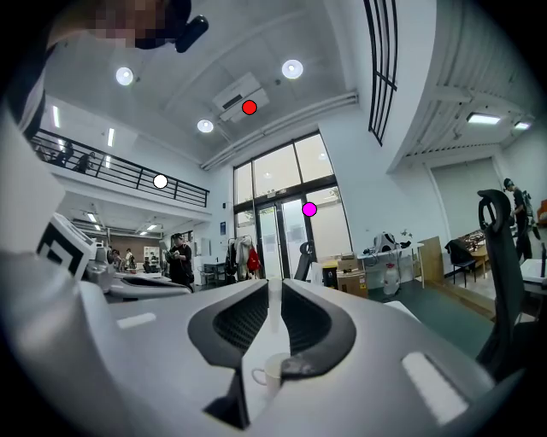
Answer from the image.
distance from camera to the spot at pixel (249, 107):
3.06 metres.
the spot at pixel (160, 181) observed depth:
3.35 metres.
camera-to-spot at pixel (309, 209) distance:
3.34 metres.
